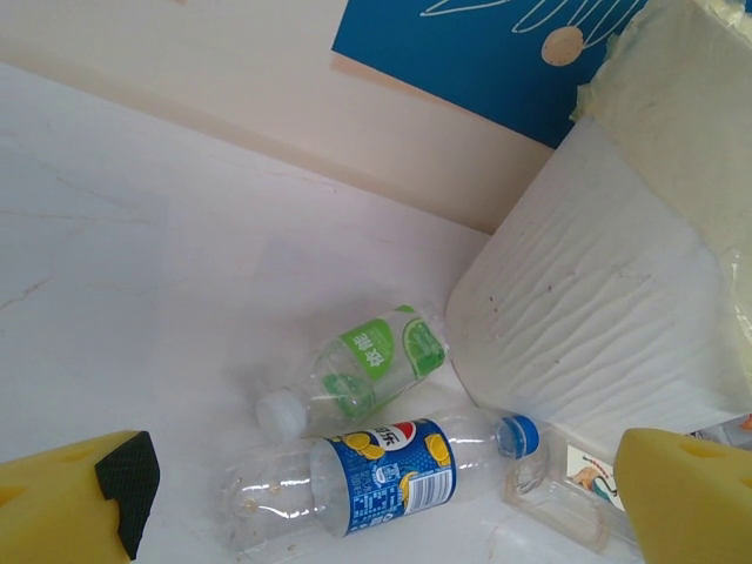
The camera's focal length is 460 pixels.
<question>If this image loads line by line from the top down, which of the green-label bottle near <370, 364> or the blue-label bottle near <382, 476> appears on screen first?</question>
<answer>the green-label bottle</answer>
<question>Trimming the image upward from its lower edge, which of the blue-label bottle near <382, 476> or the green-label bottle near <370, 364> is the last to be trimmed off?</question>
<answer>the green-label bottle</answer>
